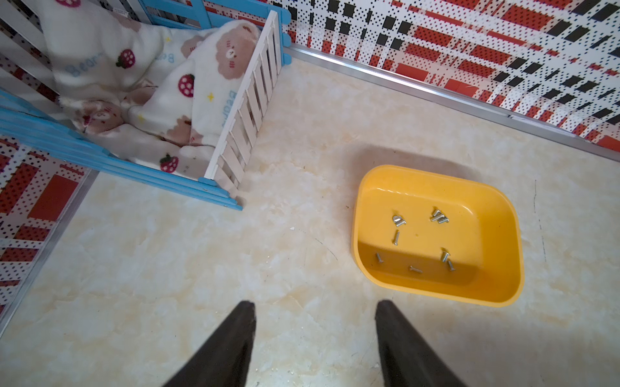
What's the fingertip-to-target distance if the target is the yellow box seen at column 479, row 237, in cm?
40.2 cm
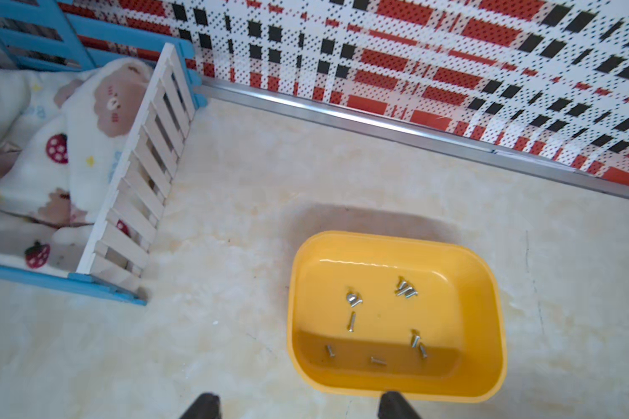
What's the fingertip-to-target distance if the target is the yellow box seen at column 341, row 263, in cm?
29.9 cm
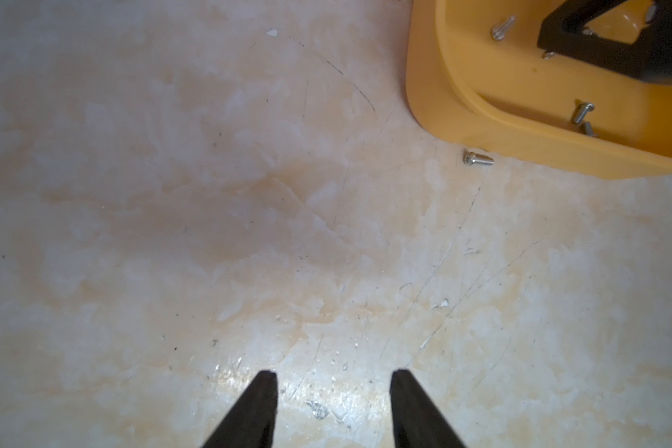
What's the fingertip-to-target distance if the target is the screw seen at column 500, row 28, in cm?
26.8 cm
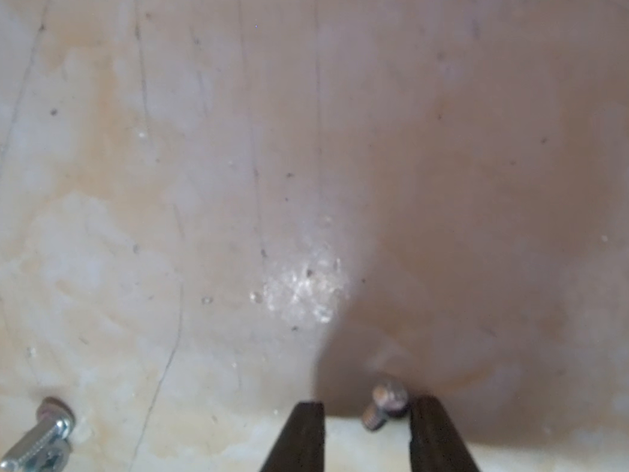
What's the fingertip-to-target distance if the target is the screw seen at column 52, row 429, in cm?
9.6 cm
